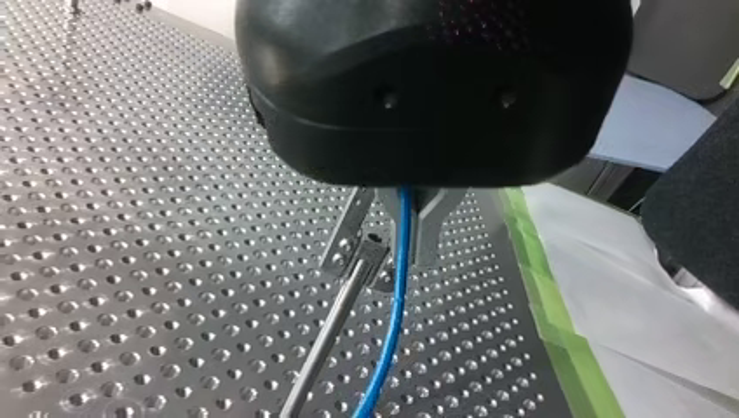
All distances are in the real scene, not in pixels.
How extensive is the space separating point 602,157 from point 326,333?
0.714 meters

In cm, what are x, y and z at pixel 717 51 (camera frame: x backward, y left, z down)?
(-112.5, -72.5, -37.0)

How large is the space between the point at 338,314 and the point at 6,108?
34.3cm

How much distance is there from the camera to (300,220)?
43.2 cm

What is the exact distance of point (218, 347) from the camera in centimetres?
28.8

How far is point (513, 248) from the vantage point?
0.557m

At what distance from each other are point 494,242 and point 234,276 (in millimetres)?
294

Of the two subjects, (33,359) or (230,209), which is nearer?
(33,359)

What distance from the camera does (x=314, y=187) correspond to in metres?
0.490

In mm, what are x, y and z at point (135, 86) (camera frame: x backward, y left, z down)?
(-517, 234, -135)

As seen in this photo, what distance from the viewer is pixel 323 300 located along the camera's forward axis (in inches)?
14.09

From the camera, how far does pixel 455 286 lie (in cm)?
44.4

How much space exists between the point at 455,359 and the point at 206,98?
382 mm

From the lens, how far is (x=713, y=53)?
3.712 ft

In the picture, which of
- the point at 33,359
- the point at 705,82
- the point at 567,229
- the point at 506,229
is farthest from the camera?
the point at 705,82

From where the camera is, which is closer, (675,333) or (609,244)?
(675,333)

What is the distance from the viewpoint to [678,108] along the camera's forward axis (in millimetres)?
1118

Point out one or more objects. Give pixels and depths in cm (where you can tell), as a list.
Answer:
- thin metal post (326, 340): 22.2 cm
- cable (396, 295)
